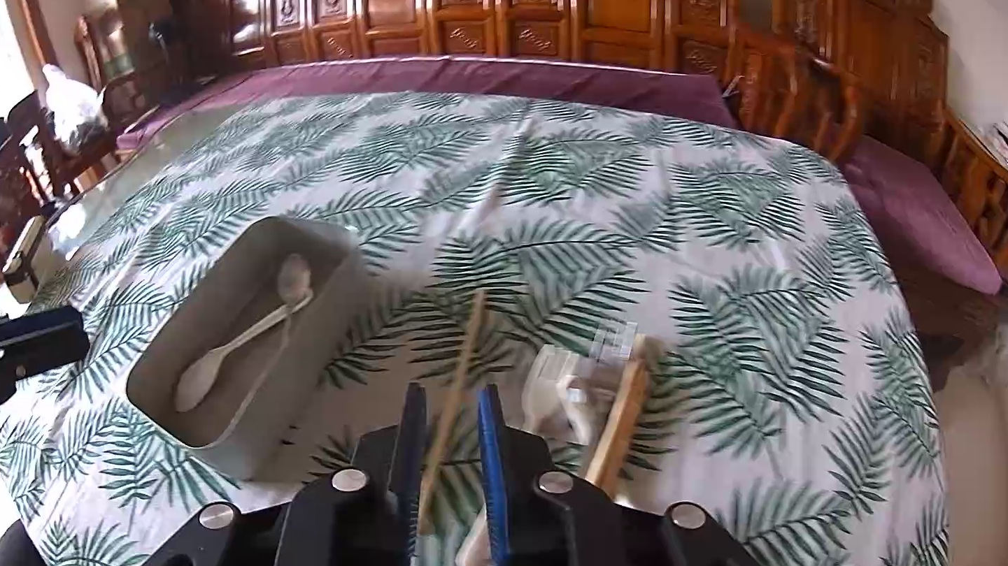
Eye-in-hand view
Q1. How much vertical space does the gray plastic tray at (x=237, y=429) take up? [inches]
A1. 2.1 inches

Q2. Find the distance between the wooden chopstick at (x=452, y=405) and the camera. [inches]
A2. 10.8 inches

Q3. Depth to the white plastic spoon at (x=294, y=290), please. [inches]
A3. 13.6 inches

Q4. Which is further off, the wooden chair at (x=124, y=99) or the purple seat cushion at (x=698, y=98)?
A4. The wooden chair

